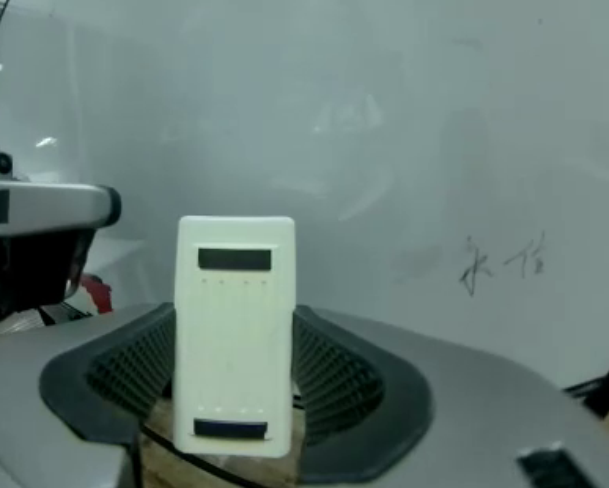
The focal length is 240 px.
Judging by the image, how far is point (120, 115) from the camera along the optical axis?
166 mm

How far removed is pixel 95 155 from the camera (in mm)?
193

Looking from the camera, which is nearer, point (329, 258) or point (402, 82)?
point (402, 82)

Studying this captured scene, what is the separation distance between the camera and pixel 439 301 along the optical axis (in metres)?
0.188

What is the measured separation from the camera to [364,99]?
0.459 feet

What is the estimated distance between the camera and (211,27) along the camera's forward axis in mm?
127

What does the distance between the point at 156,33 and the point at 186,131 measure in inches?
3.90

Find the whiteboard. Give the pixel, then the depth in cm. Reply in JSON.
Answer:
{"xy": [364, 29], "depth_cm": 11.9}

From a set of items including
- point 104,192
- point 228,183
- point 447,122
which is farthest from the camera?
point 228,183

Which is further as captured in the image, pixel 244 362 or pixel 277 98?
pixel 277 98

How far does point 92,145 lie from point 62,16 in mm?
218

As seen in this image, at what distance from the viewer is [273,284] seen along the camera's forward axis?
110mm

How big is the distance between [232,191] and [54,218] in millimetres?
130

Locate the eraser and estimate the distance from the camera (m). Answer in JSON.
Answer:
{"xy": [235, 310], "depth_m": 0.107}

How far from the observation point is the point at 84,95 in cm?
16.2

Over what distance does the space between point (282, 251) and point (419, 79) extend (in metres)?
0.136

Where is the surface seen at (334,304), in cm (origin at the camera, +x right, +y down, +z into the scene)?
(2.6, 5.2, 21.4)

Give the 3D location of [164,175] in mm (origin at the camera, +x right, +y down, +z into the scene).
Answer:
(-128, -61, 187)

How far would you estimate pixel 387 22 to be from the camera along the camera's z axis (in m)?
0.115
